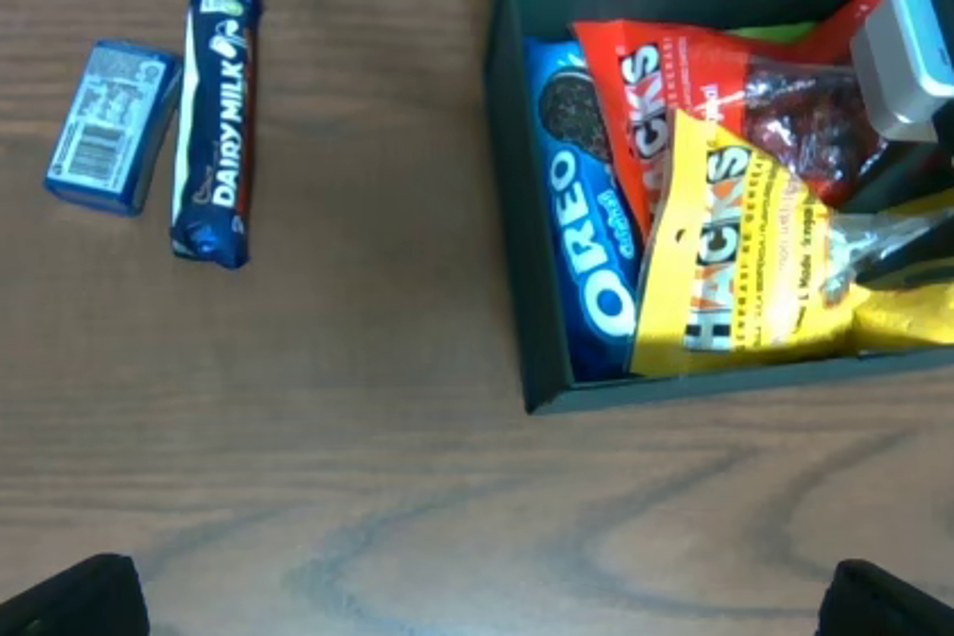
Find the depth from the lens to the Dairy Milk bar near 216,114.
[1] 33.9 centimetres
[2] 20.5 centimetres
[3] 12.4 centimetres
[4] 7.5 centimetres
1
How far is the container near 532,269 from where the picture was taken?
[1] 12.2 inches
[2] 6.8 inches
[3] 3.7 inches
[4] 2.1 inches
1
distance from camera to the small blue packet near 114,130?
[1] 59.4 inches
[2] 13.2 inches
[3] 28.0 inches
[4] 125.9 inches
2
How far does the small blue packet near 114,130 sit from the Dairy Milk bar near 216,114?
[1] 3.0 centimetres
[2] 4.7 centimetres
2
